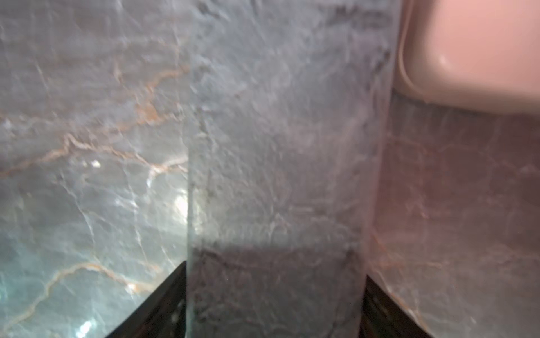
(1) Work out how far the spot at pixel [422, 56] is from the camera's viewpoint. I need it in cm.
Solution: 6.5 cm
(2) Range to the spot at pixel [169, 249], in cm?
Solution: 10.5 cm
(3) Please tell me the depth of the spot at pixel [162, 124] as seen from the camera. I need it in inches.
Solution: 3.8 in
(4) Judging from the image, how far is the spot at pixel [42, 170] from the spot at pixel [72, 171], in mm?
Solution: 17 mm
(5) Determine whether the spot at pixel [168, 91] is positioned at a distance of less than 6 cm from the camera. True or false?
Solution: False
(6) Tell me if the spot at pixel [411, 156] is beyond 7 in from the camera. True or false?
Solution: False
